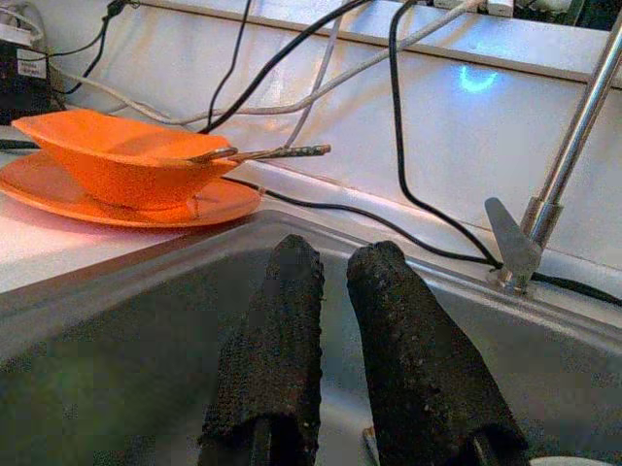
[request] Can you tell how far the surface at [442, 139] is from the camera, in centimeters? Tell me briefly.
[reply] The surface at [442, 139] appears at a camera distance of 42.0cm.
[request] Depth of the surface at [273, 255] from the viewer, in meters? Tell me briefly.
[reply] The estimated depth of the surface at [273, 255] from the camera is 0.099m.
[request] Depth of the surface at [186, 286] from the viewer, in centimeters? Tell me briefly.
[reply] The surface at [186, 286] sits 28.0cm from the camera.
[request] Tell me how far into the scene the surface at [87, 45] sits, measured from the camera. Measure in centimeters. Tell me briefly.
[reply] The surface at [87, 45] sits 57.7cm from the camera.
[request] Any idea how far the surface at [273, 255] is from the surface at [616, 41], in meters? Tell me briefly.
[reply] The surface at [273, 255] and the surface at [616, 41] sit about 0.363m from each other.
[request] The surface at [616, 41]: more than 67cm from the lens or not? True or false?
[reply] false
